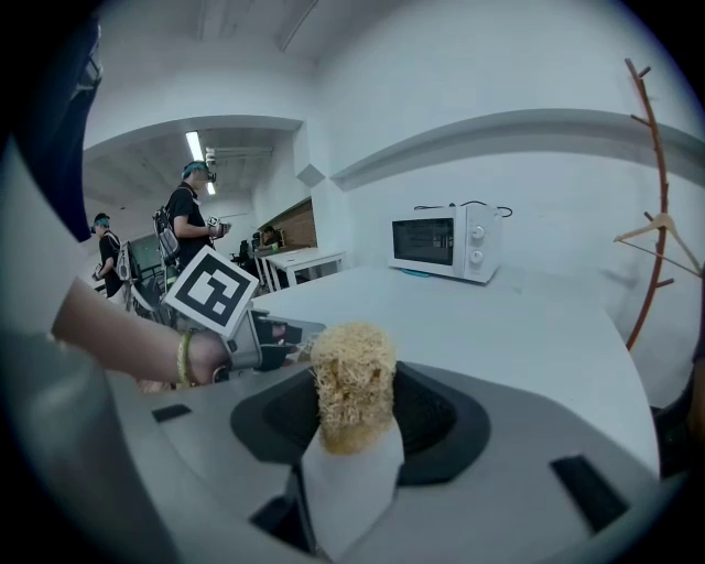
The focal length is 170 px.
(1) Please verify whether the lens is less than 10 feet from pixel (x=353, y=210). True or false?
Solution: True
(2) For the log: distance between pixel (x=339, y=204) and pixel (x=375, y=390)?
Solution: 5.8 feet
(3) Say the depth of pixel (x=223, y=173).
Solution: 11.3 feet
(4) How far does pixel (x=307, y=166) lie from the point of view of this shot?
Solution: 4.6 feet
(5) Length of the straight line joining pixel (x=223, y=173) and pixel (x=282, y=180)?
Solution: 9.2 feet
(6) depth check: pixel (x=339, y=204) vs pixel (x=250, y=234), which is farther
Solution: Pixel (x=250, y=234)
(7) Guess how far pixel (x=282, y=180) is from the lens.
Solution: 8.6 feet
